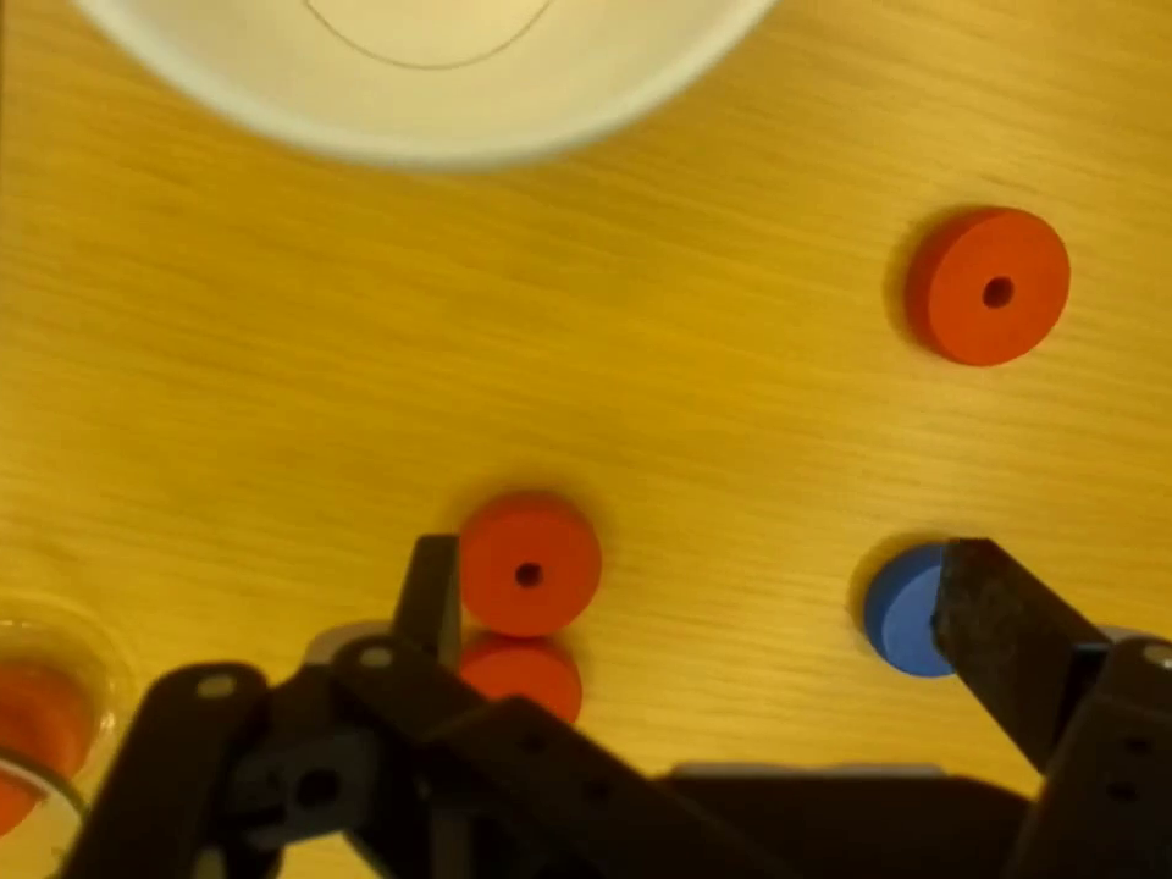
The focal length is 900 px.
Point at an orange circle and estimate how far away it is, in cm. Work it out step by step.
Location: (988, 285)
Opposite edges: (909, 276), (1068, 296)
Apparent span = √((1068 − 909)² + (296 − 276)²) = 160 px
Real span ≈ 3.8 cm
Depth = focal length × real span ÷ apparent span = 900 × 3.8 ÷ 160 = 21.4 cm
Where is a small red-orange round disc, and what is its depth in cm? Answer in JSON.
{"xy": [510, 667], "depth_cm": 23.2}
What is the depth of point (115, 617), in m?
0.226
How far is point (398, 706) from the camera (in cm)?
10.5
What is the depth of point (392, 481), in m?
0.221
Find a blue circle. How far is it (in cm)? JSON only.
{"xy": [901, 593], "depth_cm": 23.6}
